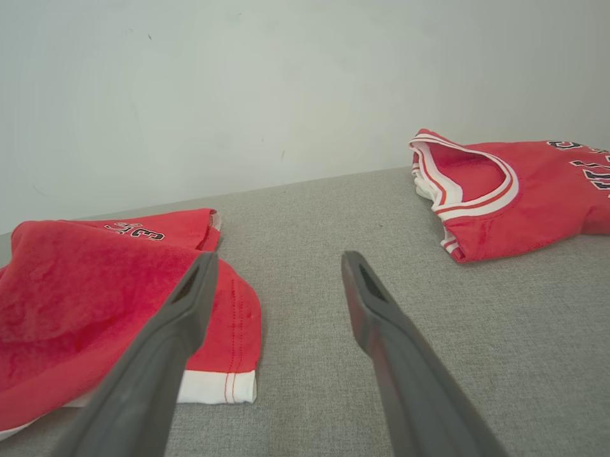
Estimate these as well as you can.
depth reading for the surface at column 513, row 224 (inches): 9.4
the surface at column 180, row 59 depth (inches): 19.6
est. distance the surface at column 180, row 59 to the surface at column 37, row 232 (inches): 16.7
camera depth of the surface at column 37, row 232 (inches): 7.2
